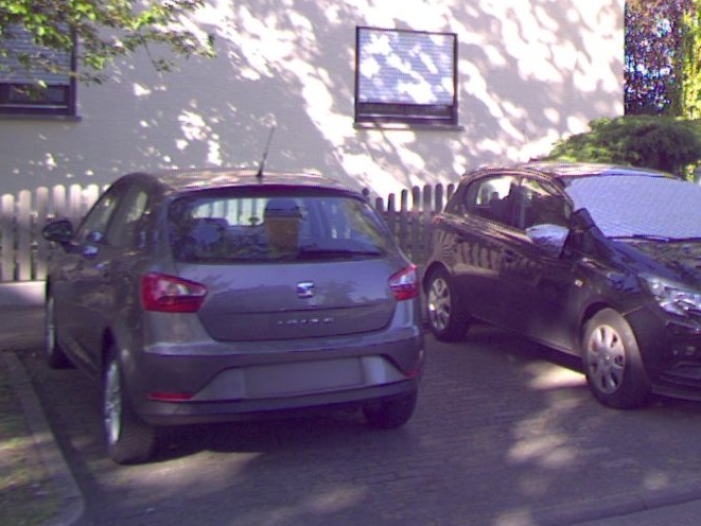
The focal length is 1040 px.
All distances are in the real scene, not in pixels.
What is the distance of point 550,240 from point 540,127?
28.6 feet

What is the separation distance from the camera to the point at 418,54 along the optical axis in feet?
48.1

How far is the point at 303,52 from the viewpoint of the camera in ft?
45.9

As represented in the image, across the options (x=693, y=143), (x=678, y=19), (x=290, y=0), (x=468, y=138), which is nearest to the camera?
(x=693, y=143)

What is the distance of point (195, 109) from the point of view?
13.6 metres

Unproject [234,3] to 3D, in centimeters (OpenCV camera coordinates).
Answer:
(-147, -323, 1360)

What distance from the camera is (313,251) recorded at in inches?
217

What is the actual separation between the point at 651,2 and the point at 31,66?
1512 centimetres

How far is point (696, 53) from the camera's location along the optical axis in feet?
68.7

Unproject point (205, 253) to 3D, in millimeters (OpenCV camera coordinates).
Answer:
(-700, -56, 5403)

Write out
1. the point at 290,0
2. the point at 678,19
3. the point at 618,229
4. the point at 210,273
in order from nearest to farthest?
1. the point at 210,273
2. the point at 618,229
3. the point at 290,0
4. the point at 678,19

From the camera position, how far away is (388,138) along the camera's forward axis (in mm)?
14561

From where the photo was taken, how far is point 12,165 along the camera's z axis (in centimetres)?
1291

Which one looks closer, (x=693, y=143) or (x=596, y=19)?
(x=693, y=143)

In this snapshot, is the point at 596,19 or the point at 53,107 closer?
the point at 53,107

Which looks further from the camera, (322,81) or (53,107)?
(322,81)

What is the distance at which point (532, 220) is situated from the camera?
23.3ft

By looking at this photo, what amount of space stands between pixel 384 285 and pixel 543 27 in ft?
34.5

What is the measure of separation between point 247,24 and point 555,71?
4758 mm

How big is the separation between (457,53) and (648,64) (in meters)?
10.6

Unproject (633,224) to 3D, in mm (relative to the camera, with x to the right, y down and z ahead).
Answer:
(1912, -240, 6890)

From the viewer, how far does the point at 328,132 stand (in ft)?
46.7

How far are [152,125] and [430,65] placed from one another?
3.93 metres
